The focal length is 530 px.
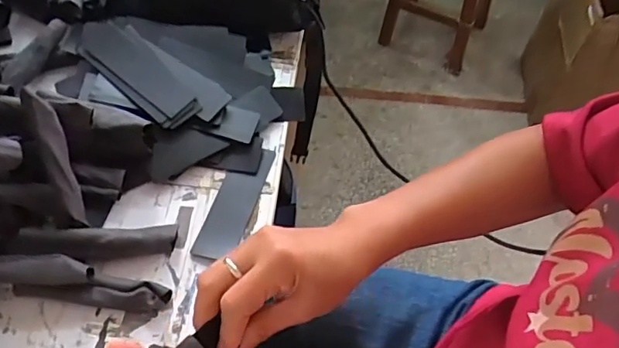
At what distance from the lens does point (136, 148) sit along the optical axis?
0.58 metres

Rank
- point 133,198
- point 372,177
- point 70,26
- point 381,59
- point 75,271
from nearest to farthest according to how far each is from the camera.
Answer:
point 75,271
point 133,198
point 70,26
point 372,177
point 381,59

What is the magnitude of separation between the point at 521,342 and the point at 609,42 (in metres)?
1.19

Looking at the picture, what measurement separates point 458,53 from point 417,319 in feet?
4.33

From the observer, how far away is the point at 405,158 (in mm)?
1472

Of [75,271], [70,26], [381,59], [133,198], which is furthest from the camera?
[381,59]

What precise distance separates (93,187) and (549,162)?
17.66 inches

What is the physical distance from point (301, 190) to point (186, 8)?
2.581 feet

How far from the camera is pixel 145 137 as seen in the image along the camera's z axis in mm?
574

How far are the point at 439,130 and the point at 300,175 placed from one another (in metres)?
0.45

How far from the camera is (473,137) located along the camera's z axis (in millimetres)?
1528

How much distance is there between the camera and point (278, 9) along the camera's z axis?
711 millimetres

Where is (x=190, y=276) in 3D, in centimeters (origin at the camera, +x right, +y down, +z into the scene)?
(-12.0, 10.4, 53.7)

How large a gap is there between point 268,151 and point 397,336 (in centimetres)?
25.2

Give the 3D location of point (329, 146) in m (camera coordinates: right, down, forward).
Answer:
(0.060, -0.083, 1.605)

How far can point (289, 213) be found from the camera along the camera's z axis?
3.223ft

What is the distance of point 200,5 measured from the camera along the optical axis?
0.73 metres

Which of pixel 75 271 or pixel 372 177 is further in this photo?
pixel 372 177

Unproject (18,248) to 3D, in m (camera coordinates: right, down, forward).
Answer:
(-0.286, 0.073, 0.521)

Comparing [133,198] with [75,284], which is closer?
[75,284]

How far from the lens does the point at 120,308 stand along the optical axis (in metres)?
0.52

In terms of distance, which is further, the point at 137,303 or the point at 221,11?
the point at 221,11

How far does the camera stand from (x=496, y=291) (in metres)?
0.57
